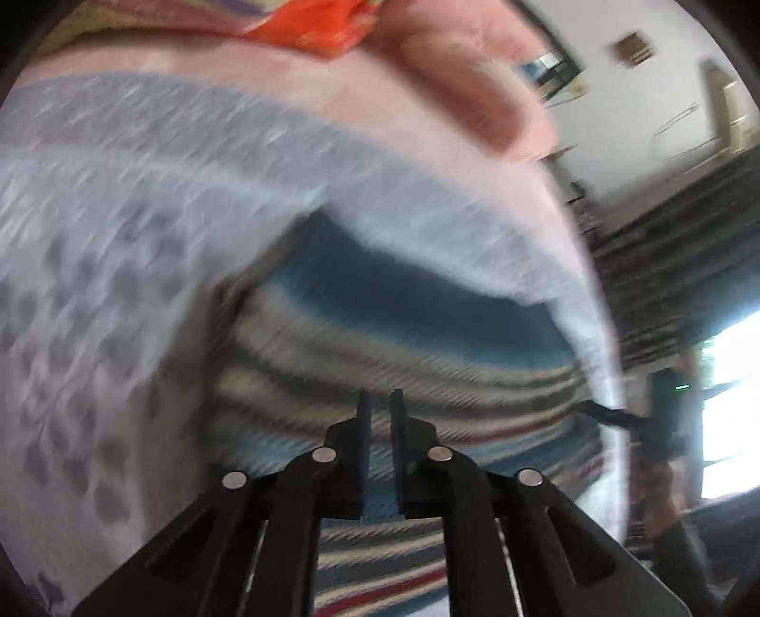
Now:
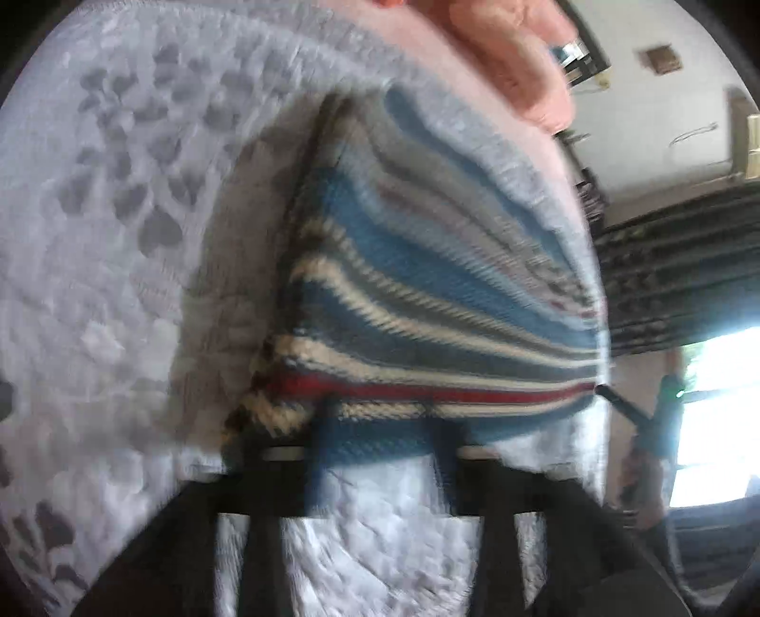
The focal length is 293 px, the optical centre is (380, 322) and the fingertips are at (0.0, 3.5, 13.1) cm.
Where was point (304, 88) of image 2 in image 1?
[202, 269]
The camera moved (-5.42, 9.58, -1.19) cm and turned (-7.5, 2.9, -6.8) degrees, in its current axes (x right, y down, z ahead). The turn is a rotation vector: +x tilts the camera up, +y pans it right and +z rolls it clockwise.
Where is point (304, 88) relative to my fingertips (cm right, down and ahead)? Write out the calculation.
Match in image 1: (202, 269)
Lens distortion: significant, but it mostly cancels in the depth
Corrected for the turn = (202, 269) rotated by (7.5, -2.9, 6.8) degrees = (184, 202)
Shift in x = 184 - 304 = -120 px
Pixels from centre = 184 - 380 = -196 px
Depth = (focal length · move right - pixels from centre · move ahead) / shift = (293 · (-5.42) - (-196) · (-1.19)) / (-120) = (-1588.06 - 233.24) / (-120) = -1821.3 / (-120) = 15.2 cm
Right of the camera ≈ -5.3 cm
Down from the camera ≈ -16.5 cm
From the fingertips = (right, down, depth) - fingertips = (-5.3, -16.5, 15.2) - (0.0, 3.5, 13.1) = (-5.3, -20.0, 2.1) cm
Would the fingertips close on that exact spot? no
